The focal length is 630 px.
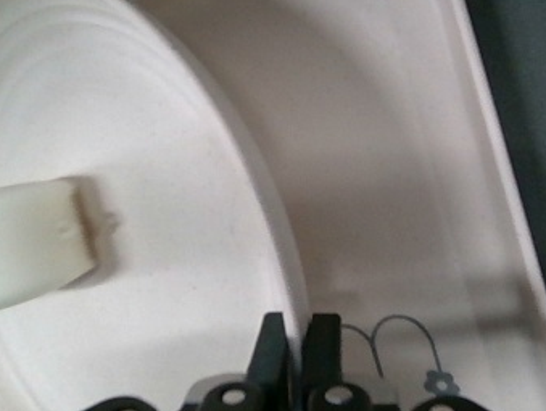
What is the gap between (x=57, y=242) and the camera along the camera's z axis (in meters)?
0.216

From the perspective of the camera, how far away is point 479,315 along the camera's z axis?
0.188 meters

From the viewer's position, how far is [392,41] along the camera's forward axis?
0.181 metres

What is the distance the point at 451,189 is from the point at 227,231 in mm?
73

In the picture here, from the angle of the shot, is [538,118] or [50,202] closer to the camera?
[538,118]

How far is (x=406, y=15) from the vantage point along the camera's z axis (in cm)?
17.7

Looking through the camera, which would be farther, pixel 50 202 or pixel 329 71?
pixel 50 202

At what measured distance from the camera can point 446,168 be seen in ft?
0.596

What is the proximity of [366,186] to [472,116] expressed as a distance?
40 millimetres

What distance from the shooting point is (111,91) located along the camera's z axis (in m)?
0.210

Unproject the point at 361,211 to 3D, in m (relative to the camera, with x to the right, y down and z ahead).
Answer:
(0.028, 0.002, 0.197)

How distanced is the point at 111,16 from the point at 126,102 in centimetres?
3.1

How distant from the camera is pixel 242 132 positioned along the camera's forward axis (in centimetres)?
17.6

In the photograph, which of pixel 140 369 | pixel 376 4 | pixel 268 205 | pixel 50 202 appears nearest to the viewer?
pixel 268 205

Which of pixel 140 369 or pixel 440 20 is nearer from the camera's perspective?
pixel 440 20

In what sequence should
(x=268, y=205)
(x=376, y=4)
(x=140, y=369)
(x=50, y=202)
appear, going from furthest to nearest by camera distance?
(x=140, y=369) → (x=50, y=202) → (x=376, y=4) → (x=268, y=205)

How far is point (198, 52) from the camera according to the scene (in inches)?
8.32

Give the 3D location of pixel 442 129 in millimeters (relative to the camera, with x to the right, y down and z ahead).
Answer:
(50, -22, 179)

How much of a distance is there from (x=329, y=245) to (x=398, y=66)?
0.204 ft

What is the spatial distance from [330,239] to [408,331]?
38mm

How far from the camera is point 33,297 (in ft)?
0.704

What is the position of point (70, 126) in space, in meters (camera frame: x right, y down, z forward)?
(-0.070, -0.028, 0.221)
